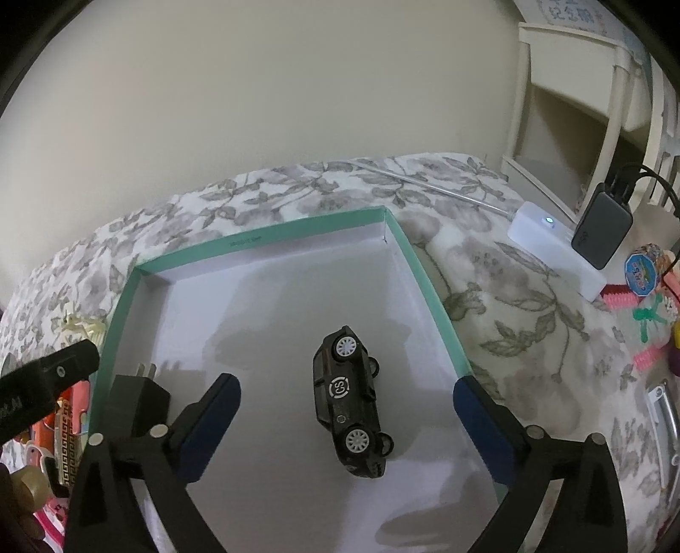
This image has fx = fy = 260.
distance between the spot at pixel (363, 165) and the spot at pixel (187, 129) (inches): 10.7
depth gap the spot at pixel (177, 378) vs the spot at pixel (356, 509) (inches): 1.9
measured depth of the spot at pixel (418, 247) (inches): 8.3
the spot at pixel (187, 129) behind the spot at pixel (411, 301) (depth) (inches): 3.9
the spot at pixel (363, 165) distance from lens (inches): 12.5
